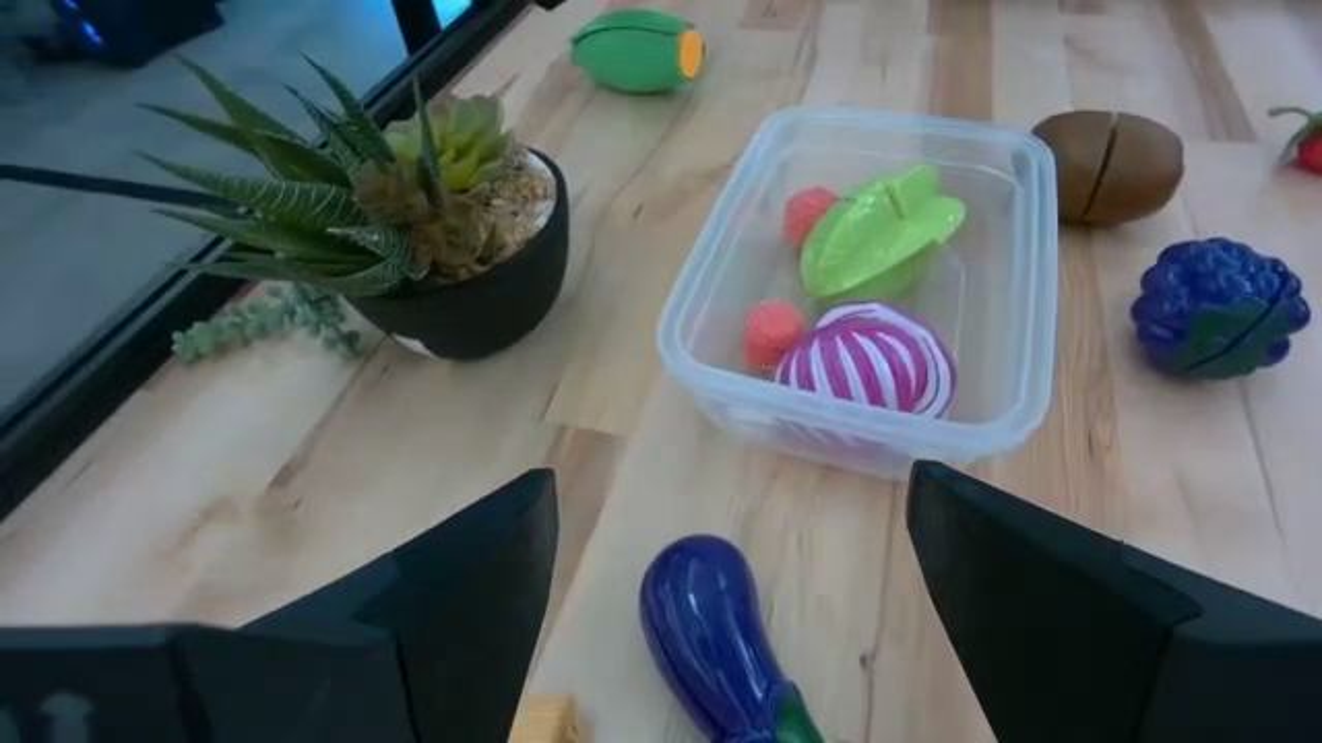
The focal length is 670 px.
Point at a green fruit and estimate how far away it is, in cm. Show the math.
Position in the image: (641, 50)
Opposite edges: (573, 50), (703, 50)
Size in pixels = 703 − 573 = 130 px
Real size ≈ 8.5 cm
Depth = focal length × real size / size in pixels = 670 × 8.5 / 130 = 43.8 cm
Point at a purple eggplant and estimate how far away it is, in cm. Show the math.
Position in the image: (713, 657)
Opposite edges: (666, 676), (765, 634)
Size in pixels = √((765 − 666)² + (676 − 634)²) = 108 px
Real size ≈ 3.0 cm
Depth = focal length × real size / size in pixels = 670 × 3.0 / 108 = 18.6 cm
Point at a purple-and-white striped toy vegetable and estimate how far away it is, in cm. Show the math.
Position in the image: (874, 360)
Opposite edges: (801, 338), (955, 370)
Size in pixels = √((955 − 801)² + (370 − 338)²) = 157 px
Real size ≈ 5.3 cm
Depth = focal length × real size / size in pixels = 670 × 5.3 / 157 = 22.6 cm
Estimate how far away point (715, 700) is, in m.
0.176
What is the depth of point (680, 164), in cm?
38.2
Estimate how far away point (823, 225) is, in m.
0.285
